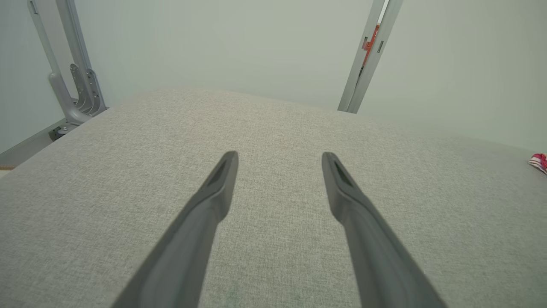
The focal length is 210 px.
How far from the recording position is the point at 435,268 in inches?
7.45

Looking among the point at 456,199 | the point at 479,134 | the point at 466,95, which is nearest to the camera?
the point at 456,199

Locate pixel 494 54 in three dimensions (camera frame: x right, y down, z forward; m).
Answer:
(0.690, -0.289, 0.613)

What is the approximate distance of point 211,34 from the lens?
0.676 m

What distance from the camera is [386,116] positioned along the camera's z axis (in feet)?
2.506

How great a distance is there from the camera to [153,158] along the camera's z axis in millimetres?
251

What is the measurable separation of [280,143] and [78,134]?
0.291 metres

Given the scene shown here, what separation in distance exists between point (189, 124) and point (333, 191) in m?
0.289

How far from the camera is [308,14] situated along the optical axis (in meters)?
0.617

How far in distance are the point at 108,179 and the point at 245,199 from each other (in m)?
0.150

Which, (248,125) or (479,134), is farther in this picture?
(479,134)

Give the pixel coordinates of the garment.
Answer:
(539, 162)

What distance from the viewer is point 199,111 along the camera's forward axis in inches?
14.20

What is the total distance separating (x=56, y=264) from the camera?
0.152m

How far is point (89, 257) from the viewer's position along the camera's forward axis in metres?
0.160

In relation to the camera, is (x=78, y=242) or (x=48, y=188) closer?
(x=78, y=242)

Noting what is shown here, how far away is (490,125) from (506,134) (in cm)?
9.3

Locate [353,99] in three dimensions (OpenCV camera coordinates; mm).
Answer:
(289, -169, 752)
